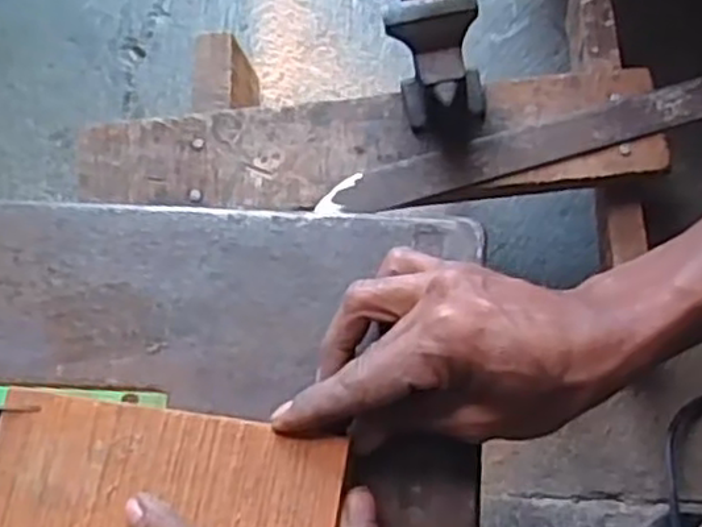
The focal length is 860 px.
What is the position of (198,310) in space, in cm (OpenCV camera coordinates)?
(-7.7, 2.3, 44.9)

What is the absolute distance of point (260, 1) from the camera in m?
0.752

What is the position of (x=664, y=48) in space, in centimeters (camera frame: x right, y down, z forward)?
(26.9, -18.5, 70.3)

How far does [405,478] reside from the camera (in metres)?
0.416

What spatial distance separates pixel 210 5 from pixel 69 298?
0.387 m

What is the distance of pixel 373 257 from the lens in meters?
0.449

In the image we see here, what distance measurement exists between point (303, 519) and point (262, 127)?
0.307m

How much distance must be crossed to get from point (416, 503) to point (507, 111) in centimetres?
29.3

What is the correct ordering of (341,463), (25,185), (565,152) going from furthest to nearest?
(25,185)
(565,152)
(341,463)

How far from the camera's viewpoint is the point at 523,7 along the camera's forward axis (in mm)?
727

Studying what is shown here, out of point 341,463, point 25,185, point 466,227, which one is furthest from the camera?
point 25,185

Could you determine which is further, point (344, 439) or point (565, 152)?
point (565, 152)

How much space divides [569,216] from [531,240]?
0.036 meters

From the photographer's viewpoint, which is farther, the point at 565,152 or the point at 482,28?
the point at 482,28

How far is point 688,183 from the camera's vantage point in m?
0.668

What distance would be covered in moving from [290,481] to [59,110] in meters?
0.474

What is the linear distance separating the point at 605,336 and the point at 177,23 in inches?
20.69

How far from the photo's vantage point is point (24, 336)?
454 millimetres

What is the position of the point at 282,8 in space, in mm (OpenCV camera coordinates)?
(-59, -223, 748)

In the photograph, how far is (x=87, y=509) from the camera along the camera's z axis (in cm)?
39.7

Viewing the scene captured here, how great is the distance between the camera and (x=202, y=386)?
436 millimetres

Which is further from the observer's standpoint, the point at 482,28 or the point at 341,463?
the point at 482,28

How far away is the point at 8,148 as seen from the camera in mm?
746
